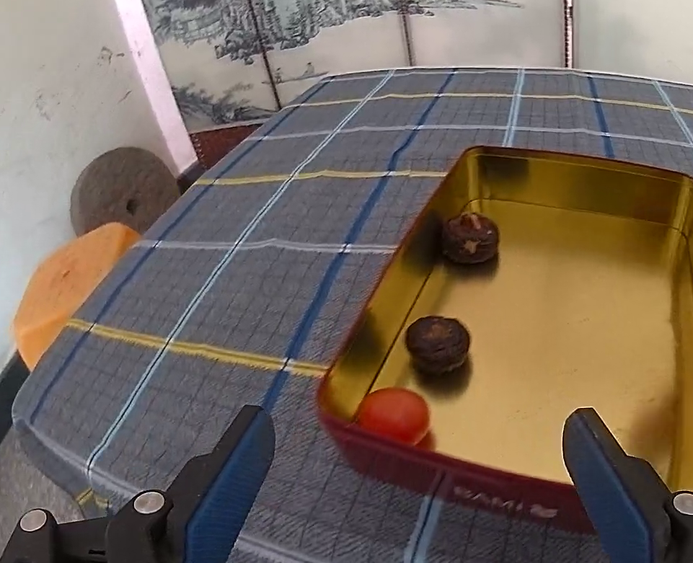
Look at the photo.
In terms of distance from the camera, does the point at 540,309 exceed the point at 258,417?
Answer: Yes
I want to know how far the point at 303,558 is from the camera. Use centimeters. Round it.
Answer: Estimated at 17 centimeters.
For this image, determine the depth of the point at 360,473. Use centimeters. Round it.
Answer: I'd say 20 centimeters.
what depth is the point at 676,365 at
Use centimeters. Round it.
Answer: Looks like 19 centimeters.
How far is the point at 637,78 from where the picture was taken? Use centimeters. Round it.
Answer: About 50 centimeters.
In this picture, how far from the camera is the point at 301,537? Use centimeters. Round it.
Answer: The depth is 18 centimeters.
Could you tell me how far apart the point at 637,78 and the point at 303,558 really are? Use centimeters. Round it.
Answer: roughly 70 centimeters
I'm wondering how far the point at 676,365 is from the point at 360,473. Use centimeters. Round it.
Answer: Around 18 centimeters.
